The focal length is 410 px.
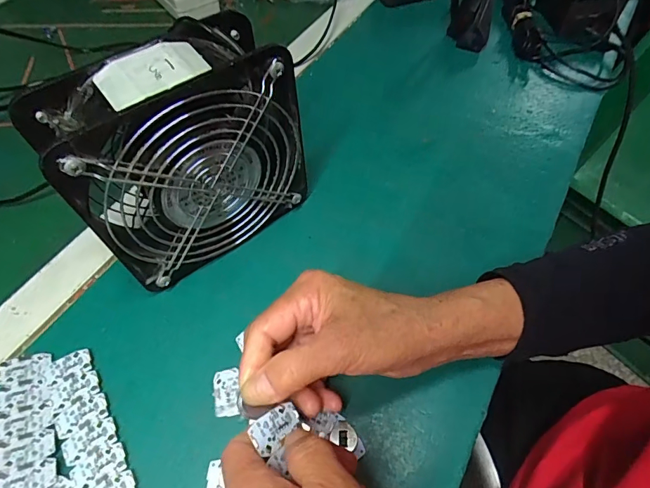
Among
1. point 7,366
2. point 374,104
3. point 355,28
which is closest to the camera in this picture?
point 7,366

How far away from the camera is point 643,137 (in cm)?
103.9

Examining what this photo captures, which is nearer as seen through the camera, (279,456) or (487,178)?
(279,456)

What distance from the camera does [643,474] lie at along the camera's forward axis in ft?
0.77

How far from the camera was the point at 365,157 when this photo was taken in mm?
396

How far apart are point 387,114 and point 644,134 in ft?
3.28

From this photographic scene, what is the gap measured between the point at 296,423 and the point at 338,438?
49 mm

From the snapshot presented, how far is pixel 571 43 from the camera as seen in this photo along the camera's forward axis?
0.47 m

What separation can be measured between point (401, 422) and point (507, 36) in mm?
452

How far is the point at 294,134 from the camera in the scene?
0.30 meters

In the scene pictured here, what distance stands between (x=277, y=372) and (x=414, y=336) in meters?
0.07

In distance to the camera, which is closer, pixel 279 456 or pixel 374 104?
pixel 279 456

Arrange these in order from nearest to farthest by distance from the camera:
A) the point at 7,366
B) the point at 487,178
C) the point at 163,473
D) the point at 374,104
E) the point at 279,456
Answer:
the point at 279,456
the point at 163,473
the point at 7,366
the point at 487,178
the point at 374,104

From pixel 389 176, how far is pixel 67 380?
295mm

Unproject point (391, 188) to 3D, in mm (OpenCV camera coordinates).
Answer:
(61, -51, 372)

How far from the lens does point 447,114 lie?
1.355 feet

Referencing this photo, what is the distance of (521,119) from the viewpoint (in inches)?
16.18

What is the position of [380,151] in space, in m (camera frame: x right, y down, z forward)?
(0.055, -0.089, 0.398)

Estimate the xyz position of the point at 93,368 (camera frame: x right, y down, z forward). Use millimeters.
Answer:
(-156, 85, 289)

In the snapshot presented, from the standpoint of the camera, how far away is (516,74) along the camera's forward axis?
1.486 ft

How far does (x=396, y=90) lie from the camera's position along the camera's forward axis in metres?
0.44

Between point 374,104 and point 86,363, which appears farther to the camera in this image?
point 374,104

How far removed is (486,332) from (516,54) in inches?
14.72
